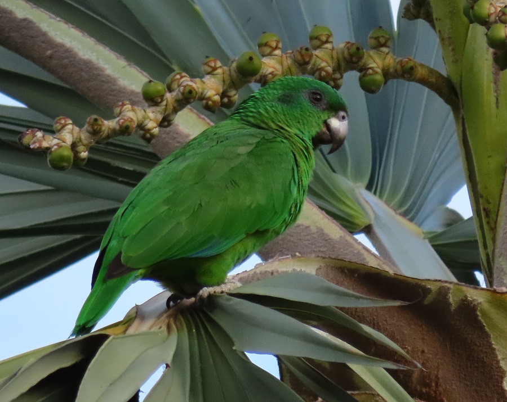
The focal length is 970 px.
[request] Judging from the image, how far is the green parrot seen at (x=218, y=195) from the spot at (x=365, y=17)? I need it in inches. Format: JSON
[reply] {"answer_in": 10.4}
[request] What's the distance from my viewpoint to the green parrot? I need it in inches. Format: JSON
[reply] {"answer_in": 26.3}
[request] Farther one, the spot at (x=471, y=329) or the fruit cluster seen at (x=228, y=90)? Format: JSON
[reply] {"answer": "fruit cluster seen at (x=228, y=90)"}
